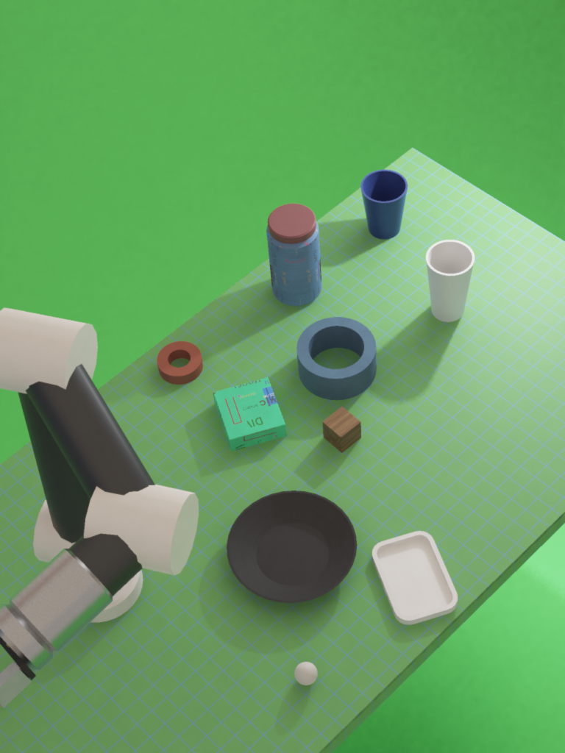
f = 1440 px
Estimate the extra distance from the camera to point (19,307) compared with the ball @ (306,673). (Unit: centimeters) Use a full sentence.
Seen from the camera, point (19,307) lies further off than the ball @ (306,673) by about 128 cm.
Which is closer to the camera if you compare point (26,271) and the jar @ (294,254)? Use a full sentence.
Looking at point (26,271) and the jar @ (294,254), the camera sits closer to the jar @ (294,254).
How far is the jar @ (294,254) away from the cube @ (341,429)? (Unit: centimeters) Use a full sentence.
In the real scene, the jar @ (294,254) and the cube @ (341,429) are separated by 26 cm, point to point.
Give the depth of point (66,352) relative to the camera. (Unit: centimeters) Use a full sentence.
Judging by eye, point (66,352) is 144 cm from the camera.
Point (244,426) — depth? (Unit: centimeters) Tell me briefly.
Point (244,426) lies at roughly 192 cm from the camera.
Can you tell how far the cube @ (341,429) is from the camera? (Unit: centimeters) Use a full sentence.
From where the picture was taken, the cube @ (341,429) is about 189 cm away.
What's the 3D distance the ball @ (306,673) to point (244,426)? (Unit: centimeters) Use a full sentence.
The ball @ (306,673) and point (244,426) sit about 37 cm from each other.
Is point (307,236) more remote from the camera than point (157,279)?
no
